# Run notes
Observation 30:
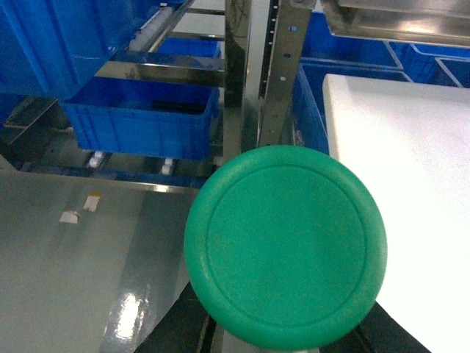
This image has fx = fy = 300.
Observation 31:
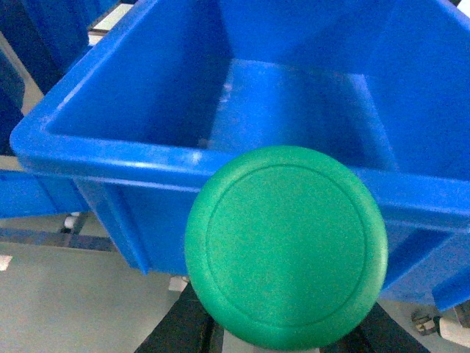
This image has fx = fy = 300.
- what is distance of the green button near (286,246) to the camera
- 2.5 inches
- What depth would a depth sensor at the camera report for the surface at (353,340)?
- 2.6 inches
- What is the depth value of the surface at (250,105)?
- 19.0 inches
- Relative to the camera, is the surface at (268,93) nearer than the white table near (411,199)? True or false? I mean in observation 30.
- false
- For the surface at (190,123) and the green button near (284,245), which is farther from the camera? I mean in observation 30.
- the surface at (190,123)
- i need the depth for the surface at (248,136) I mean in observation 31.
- 17.1 inches
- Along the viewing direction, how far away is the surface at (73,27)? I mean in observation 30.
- 14.8 inches
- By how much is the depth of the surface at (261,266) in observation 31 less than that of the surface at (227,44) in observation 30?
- 16.1 inches
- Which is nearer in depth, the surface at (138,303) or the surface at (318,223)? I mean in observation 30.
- the surface at (318,223)
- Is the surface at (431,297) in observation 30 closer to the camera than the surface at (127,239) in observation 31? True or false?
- false
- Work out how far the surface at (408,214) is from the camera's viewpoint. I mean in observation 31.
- 5.4 inches
